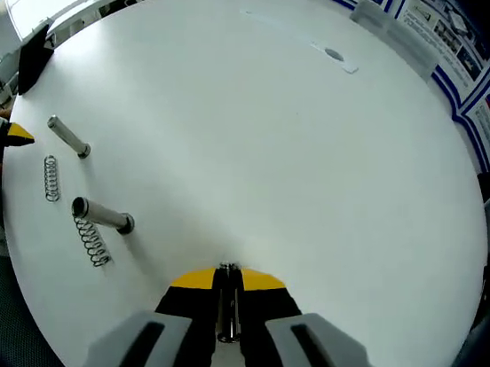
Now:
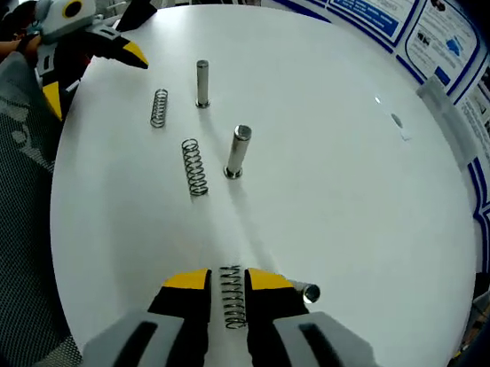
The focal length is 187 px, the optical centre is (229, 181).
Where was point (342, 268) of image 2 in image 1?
[302, 285]
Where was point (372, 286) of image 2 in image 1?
[356, 283]
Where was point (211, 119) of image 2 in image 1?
[93, 164]
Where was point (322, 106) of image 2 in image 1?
[224, 78]
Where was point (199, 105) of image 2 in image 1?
[81, 156]
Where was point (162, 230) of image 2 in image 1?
[94, 304]
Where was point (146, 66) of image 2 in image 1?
[32, 141]
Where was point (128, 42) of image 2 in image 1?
[10, 125]
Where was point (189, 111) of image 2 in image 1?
[75, 166]
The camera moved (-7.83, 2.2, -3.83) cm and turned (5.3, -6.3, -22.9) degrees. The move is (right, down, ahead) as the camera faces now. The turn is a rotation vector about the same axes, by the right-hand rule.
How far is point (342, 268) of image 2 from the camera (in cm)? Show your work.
Match in image 1: (302, 285)
Lens distortion: too large to triangulate
Depth ≈ 14.1 cm
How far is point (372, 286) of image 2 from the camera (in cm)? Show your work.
Match in image 1: (356, 283)
Lens distortion: too large to triangulate
Depth ≈ 13.2 cm
